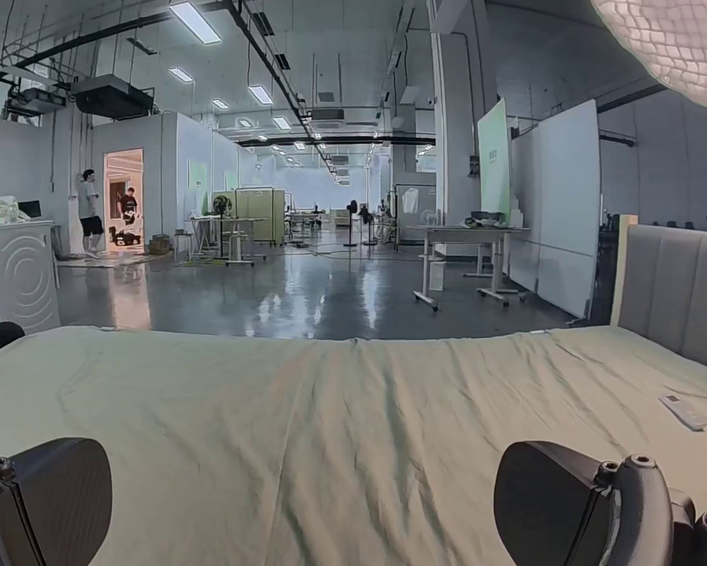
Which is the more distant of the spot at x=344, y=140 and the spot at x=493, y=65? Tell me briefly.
My answer is the spot at x=344, y=140.
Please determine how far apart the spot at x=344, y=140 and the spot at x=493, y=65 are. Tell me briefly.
Approximately 10.6 ft.
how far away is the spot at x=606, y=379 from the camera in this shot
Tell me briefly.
The spot at x=606, y=379 sits about 2.4 ft away.
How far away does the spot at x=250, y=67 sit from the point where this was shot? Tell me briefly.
20.4 ft, roughly.
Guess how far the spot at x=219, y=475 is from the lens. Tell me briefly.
I'd estimate 1.4 ft.
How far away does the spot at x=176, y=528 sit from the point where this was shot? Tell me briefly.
Somewhere near 1.1 ft.
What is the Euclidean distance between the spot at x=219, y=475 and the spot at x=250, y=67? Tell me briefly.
They're about 25.1 ft apart.
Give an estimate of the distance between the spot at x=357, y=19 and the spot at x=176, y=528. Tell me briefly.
Estimated: 24.5 ft.
